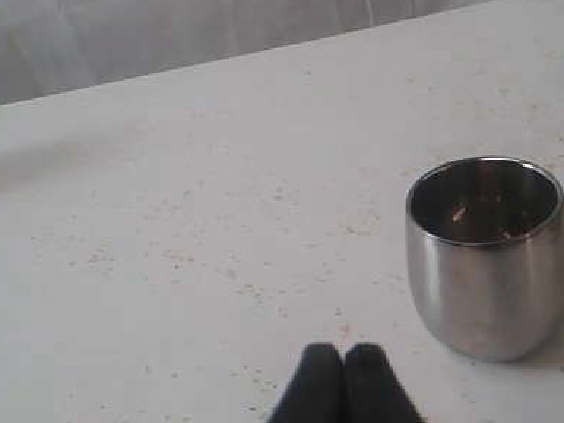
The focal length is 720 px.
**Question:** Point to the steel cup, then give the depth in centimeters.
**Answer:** (488,256), 27.8 centimetres

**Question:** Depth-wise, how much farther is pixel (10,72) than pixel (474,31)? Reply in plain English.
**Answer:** It's 15.9 centimetres farther away.

